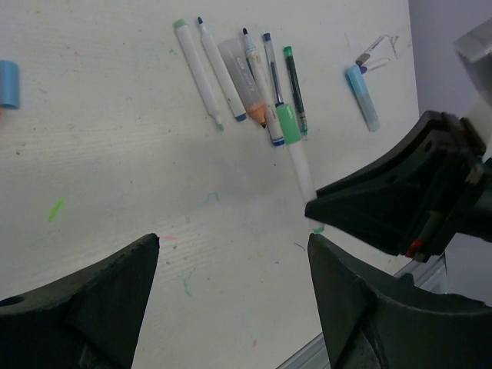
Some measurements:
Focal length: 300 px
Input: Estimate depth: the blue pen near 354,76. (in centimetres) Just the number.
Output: 46.4
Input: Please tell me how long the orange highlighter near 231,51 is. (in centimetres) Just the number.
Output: 10.1
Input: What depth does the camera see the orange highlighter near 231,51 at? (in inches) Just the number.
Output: 12.5
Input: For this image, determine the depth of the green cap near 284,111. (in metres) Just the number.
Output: 0.233
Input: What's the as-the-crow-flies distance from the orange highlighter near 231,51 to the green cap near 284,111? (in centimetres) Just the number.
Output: 12.7
